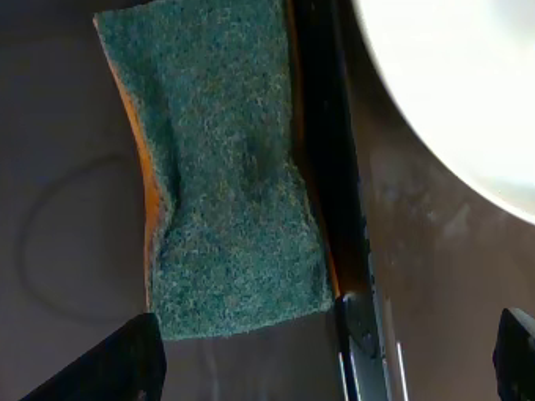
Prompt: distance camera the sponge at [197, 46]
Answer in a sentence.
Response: From where the picture was taken, the sponge at [197, 46] is about 13.7 centimeters away.

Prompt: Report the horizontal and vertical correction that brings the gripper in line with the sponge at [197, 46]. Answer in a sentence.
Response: Aiming the tool tip at the sponge at [197, 46] without moving forward requires 3.5 centimeters to the left and 3.9 centimeters up.

